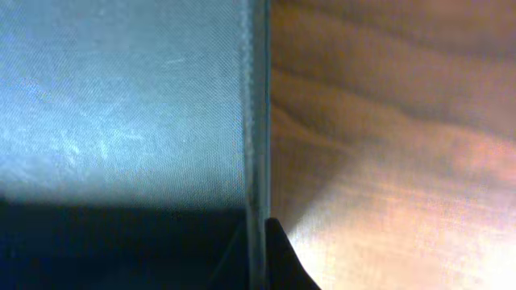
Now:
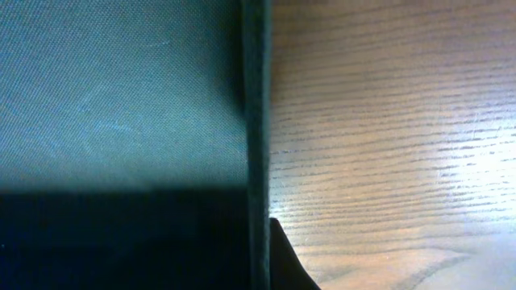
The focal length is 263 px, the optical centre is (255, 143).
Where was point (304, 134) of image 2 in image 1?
hidden
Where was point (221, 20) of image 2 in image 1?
[255, 166]
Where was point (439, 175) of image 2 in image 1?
out of view
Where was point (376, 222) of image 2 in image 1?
out of view
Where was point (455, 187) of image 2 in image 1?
out of view
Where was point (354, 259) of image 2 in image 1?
out of view
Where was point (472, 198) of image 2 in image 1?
out of view
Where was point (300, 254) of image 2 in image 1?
out of view
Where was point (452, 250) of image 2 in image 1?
out of view
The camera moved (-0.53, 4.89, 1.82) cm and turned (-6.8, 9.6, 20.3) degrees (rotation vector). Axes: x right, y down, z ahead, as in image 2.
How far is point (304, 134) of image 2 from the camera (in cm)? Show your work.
In image 1: hidden, so can't triangulate
Estimated depth ~ 13.1 cm
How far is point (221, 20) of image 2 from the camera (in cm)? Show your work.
In image 1: (255, 166)
Lens distortion: small
Corrected for the turn = (255, 166) rotated by (6.8, -9.6, -20.3) degrees = (214, 142)
Shift in y = 142 - 20 = 122 px
Pixels from centre = 142 - 143 = -1 px
Depth = (focal length * move down - pixels from centre * move ahead) / shift = (263 * 4.89 - (-1) * 1.82) / 122 = (1286.07 - (-1.82)) / 122 = 1287.89 / 122 = 10.6 cm
